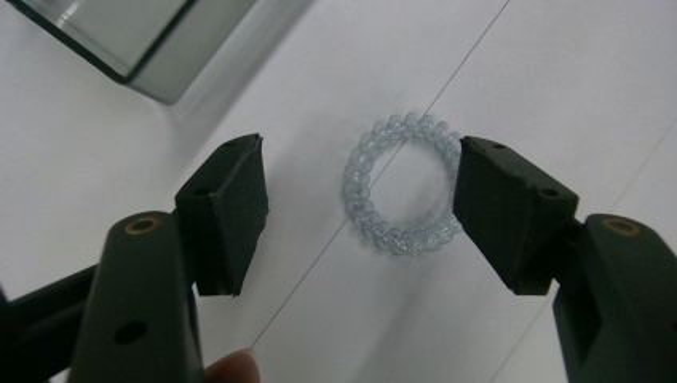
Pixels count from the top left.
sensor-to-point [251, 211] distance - 9.7 cm
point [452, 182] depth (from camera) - 13.8 cm
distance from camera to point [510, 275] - 8.5 cm
